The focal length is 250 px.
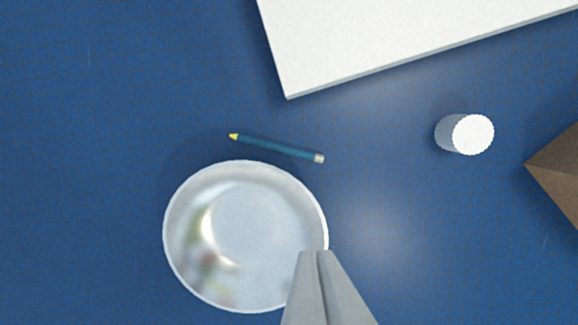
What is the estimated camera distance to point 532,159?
0.687ft

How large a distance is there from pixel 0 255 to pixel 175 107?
23.9 centimetres

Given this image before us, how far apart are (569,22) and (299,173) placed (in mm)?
241

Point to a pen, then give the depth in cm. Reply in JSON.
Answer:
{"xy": [277, 147], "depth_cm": 21.0}

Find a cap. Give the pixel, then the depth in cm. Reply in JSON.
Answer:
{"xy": [464, 134], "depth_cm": 18.6}

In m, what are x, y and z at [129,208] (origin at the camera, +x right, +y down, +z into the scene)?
(-0.150, 0.043, 0.233)

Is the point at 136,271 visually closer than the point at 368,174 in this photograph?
No

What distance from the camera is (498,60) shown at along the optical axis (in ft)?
0.65

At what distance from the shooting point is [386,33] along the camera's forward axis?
0.15 metres

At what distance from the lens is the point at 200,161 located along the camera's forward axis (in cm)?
22.2

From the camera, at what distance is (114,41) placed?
20.4cm

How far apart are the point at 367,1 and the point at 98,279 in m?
0.34

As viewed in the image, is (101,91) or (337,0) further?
(101,91)

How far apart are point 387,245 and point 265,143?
0.15 m

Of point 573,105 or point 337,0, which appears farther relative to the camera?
point 573,105

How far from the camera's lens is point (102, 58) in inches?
8.16

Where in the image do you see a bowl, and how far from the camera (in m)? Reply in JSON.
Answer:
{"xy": [241, 234], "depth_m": 0.231}

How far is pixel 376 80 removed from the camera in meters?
0.20

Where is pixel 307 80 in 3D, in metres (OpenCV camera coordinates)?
(0.012, -0.053, 0.161)

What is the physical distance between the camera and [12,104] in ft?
0.71
